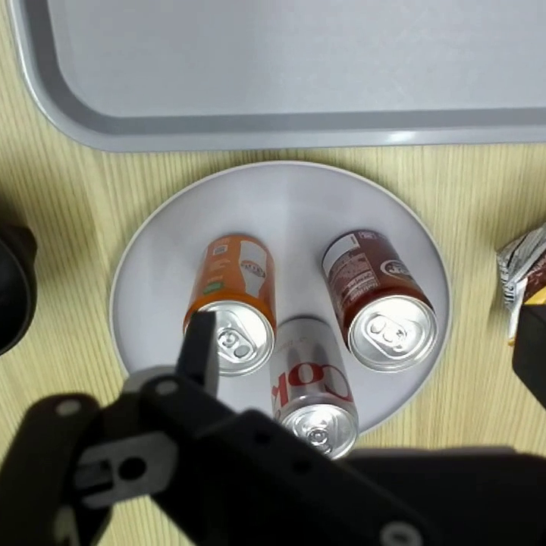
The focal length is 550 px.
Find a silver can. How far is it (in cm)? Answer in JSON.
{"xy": [312, 380], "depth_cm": 36.9}
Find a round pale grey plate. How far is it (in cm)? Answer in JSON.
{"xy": [288, 193], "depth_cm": 39.5}
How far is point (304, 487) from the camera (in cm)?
7.7
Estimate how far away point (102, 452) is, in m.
0.100
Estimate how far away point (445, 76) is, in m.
0.365
